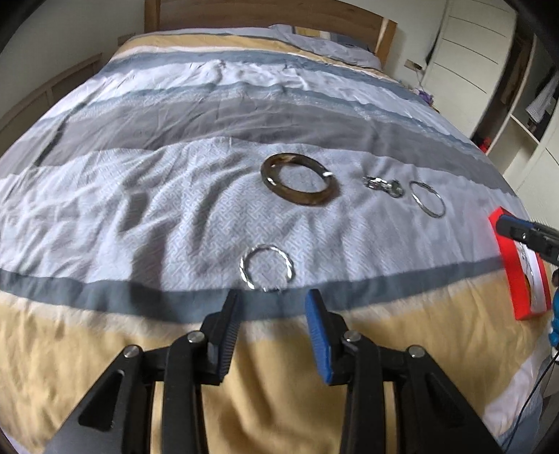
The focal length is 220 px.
Depth to the surface at (338, 296), please. Use cm. Roughly is fine. Leave out the unit.
15
Checking: how far is the surface at (216, 216) from my camera right now in cm? Roughly is fine. Leave out the unit.
18
Estimate how far the surface at (216, 216) lies from the surface at (241, 367) in the physical scene. Use cm. Roughly is fine. Leave out the unit.
12
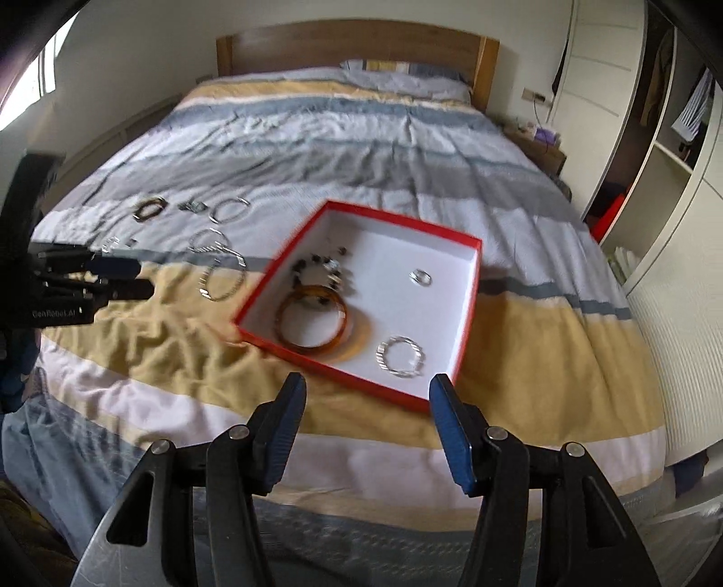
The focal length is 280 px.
Depth to the surface at (212, 300), please. Use cm. Roughly is fine. Leave out the unit.
28
Checking: how far is the surface at (386, 159) from my camera right now in cm? Roughly is fine. Leave out the unit.
51
Estimate how far the surface at (386, 159) lies from the surface at (138, 369) in the physical scene. Use cm. Roughly is fine. Leave out the unit.
55
